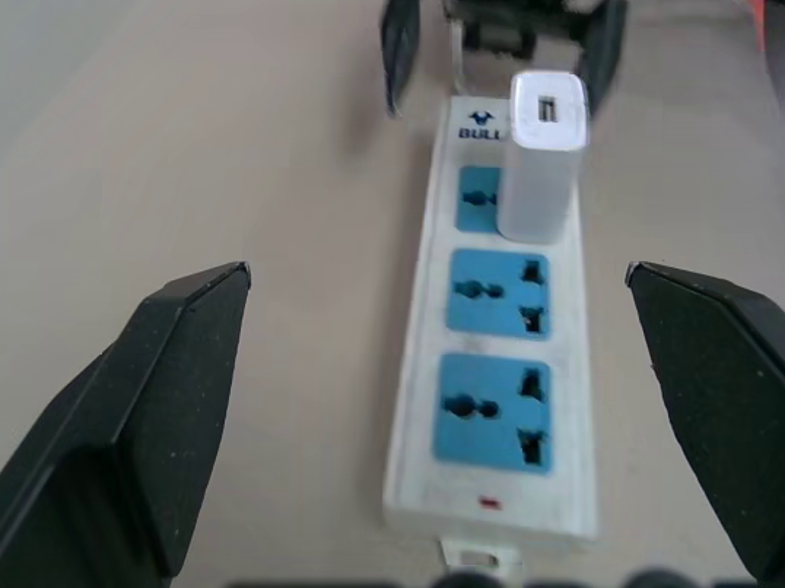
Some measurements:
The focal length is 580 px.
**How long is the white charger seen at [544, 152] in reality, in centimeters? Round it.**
Best guess, 6 centimeters.

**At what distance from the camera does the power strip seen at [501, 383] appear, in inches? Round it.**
It's about 7 inches away.

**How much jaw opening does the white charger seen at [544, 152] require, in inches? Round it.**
Around 1 inch across.

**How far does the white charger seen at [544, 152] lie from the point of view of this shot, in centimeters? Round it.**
18 centimeters or so.

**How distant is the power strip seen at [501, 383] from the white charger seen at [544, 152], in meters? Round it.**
About 0.07 meters, straight-line.

